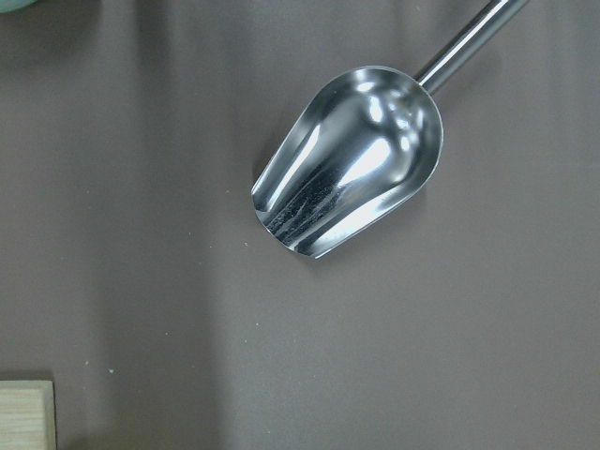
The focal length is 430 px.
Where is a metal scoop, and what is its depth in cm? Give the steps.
Location: (361, 149)
Edge pixels: (341, 74), (440, 148)
Apparent span = √((440 - 341)² + (148 - 74)²) = 124 px
Real span ≈ 8.5 cm
Depth = focal length × real span / apparent span = 430 × 8.5 / 124 = 29.5 cm
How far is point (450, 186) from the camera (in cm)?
34.2
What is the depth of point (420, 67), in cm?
33.8
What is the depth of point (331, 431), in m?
0.345
